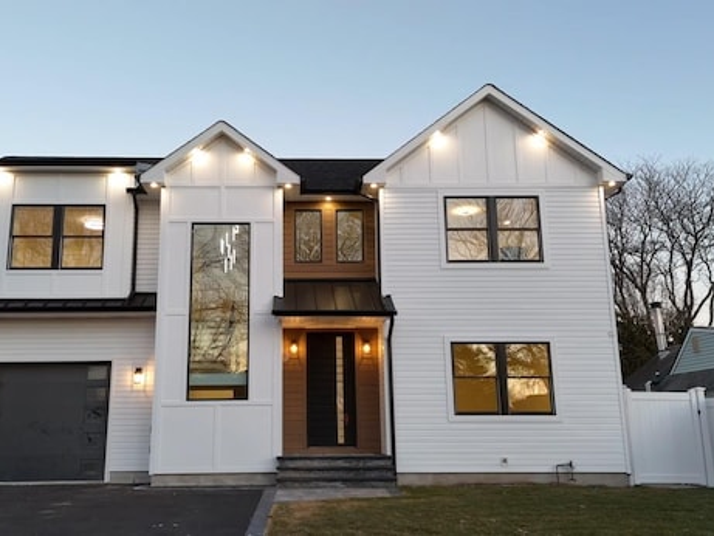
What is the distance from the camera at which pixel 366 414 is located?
12.3m

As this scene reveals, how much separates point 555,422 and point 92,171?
1018cm

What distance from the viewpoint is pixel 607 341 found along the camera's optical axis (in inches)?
465

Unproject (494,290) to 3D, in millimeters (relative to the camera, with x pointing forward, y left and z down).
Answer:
(11951, -2579, 422)

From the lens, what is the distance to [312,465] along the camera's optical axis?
1072cm

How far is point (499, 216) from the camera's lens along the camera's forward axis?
12.4 meters

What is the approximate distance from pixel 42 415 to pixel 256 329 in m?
4.57

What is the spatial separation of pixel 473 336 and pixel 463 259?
150 cm

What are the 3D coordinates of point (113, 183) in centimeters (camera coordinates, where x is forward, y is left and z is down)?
(1250, 501, -174)

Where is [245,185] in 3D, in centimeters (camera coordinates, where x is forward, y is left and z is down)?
(1204, 218, -162)

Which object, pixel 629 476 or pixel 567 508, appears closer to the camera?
pixel 567 508

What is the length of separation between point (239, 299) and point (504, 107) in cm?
646

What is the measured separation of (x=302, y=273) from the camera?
12818 mm

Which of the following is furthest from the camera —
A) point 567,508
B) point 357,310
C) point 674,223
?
point 674,223

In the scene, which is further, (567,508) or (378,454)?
(378,454)

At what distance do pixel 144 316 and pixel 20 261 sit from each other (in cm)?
279

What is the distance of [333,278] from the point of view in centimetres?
1281

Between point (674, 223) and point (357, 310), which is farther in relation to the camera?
point (674, 223)

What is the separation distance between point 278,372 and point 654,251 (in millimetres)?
23800

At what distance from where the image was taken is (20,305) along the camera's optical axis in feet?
37.2

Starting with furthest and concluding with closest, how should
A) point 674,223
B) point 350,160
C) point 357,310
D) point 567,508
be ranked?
point 674,223, point 350,160, point 357,310, point 567,508

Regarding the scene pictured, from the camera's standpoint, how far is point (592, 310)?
12.0 meters

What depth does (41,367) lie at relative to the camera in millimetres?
11742
